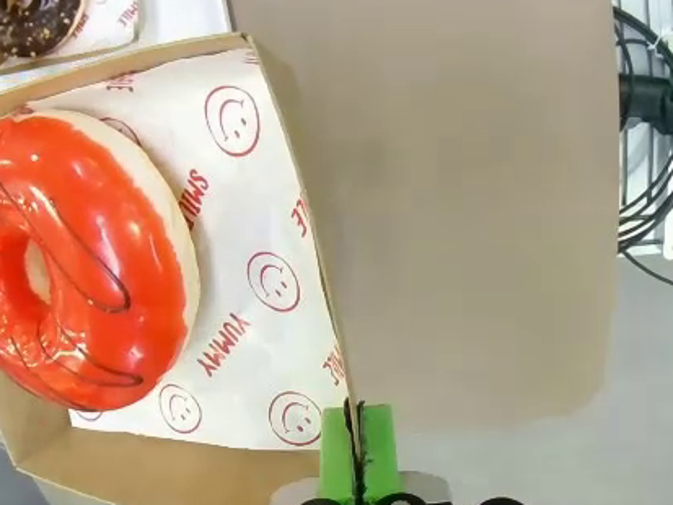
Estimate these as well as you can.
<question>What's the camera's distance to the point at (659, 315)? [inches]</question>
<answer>50.7 inches</answer>
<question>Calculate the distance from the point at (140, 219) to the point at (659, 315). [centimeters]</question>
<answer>143.0 centimeters</answer>
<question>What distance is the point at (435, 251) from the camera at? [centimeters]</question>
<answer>44.6 centimeters</answer>
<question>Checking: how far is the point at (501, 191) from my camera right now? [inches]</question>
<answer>16.6 inches</answer>
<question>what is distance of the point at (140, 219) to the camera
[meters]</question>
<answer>0.136 meters</answer>
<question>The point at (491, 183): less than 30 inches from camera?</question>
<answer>yes</answer>
